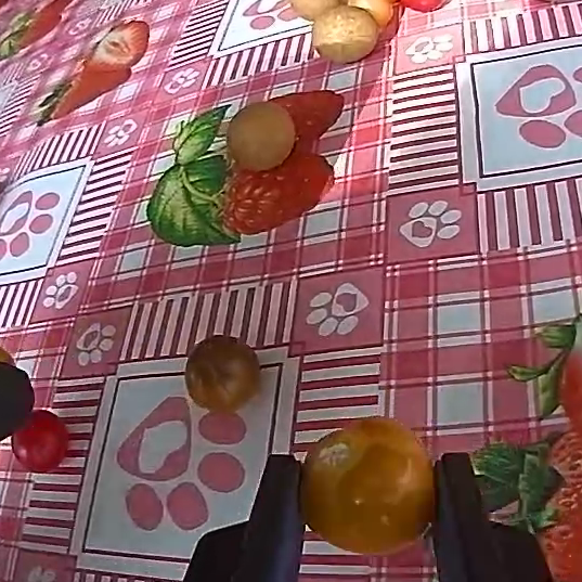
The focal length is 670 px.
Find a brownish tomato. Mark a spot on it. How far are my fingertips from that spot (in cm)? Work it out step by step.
Where the fingertips would meet: pixel (368, 493), depth ≈ 12.9 cm
Brownish tomato: pixel (365, 476), depth ≈ 11.2 cm
Ahead = object depth - fingertip depth = 11.2 - 12.9 = -1.7 cm
Right of the fingertips ≈ -0.1 cm
Down from the fingertips ≈ -0.8 cm
Total distance = sqrt(ahead^2 + right^2 + down^2) = sqrt((-1.7)^2 + (-0.1)^2 + (-0.8)^2) = 1.9 cm
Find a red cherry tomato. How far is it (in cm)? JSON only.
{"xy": [40, 441], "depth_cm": 20.1}
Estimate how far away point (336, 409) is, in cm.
18.6
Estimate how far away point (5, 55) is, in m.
0.452
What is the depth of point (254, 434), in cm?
19.1
